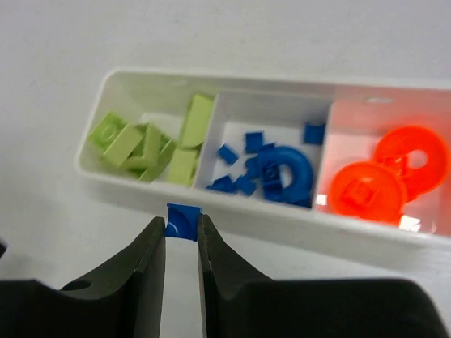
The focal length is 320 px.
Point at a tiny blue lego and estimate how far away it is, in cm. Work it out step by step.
Pixel: (182, 221)
Edges: (180, 238), (184, 205)
Size in the image = √((184 − 180)² + (238 − 205)²) = 33 px
Actual size ≈ 1.5 cm
Distance = focal length × actual size ÷ size in the image = 320 × 1.5 ÷ 33 = 14.5 cm
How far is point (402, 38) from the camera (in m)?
0.26
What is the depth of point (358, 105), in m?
0.22
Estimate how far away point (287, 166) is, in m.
0.25
